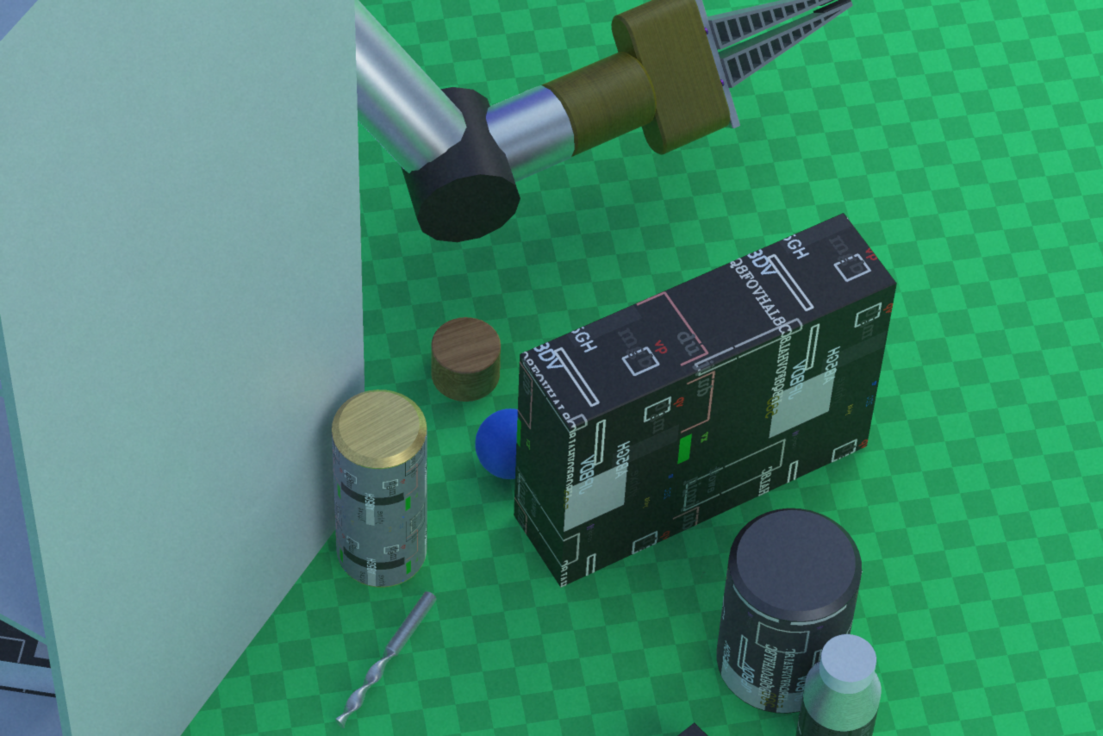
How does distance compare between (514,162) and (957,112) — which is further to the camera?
(957,112)

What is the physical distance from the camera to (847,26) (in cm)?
230.1

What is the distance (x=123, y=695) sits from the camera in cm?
187.0

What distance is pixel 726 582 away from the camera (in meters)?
1.95

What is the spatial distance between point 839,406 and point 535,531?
0.634ft

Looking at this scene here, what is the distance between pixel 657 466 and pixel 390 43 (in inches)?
11.53

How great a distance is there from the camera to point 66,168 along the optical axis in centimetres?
151.5

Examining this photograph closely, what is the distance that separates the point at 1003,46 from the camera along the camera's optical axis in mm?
2295

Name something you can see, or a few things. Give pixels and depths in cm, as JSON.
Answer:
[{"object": "box", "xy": [700, 397], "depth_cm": 195.6}]

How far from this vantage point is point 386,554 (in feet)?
6.59

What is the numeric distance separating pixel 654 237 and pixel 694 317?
24.8cm

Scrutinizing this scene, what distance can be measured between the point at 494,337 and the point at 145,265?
497 mm

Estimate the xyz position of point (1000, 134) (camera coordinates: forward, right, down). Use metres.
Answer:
(2.252, 0.290, -0.150)

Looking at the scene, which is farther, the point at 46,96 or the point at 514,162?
the point at 514,162

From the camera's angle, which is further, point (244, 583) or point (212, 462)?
point (244, 583)

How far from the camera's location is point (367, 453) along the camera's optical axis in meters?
1.93

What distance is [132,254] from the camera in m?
1.62

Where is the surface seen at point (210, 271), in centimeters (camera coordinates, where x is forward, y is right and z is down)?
(171.3, -16.7, -4.8)
